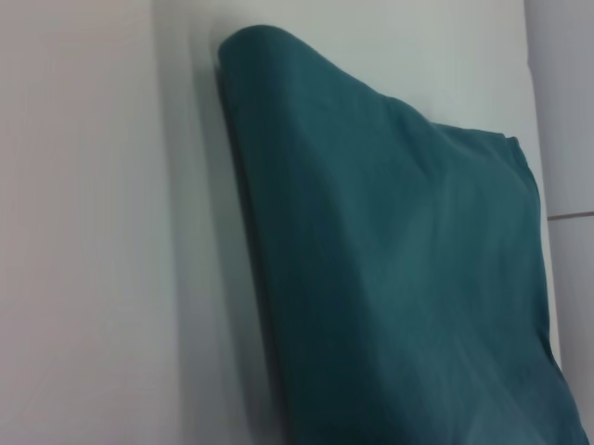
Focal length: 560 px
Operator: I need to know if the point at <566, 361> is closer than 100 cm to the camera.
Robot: yes
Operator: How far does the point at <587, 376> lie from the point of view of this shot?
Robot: roughly 72.1 cm
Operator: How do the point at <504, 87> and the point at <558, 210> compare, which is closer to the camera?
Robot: the point at <504, 87>
